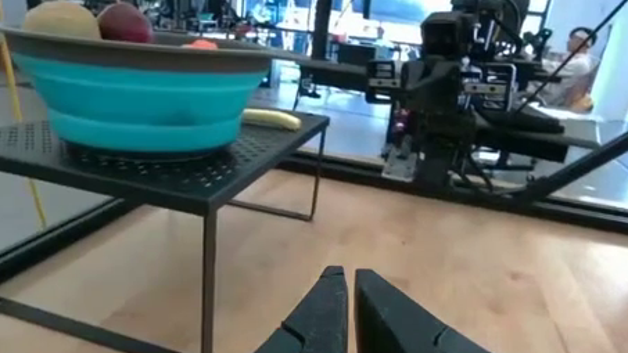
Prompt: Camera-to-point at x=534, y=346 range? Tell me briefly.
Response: Maybe 383 millimetres.

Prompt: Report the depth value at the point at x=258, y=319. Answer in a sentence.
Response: That's 377 millimetres.

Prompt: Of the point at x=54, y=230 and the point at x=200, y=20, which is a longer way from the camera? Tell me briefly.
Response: The point at x=200, y=20, by depth.

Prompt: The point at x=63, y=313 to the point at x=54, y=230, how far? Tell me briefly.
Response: About 130 millimetres, straight-line.

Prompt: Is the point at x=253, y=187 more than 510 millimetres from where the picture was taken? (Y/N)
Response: Y

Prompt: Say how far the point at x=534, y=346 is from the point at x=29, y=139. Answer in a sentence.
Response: The distance is about 446 millimetres.

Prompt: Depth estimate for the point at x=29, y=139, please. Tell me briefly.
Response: About 335 millimetres.

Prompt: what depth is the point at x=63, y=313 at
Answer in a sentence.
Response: I'd say 352 millimetres.

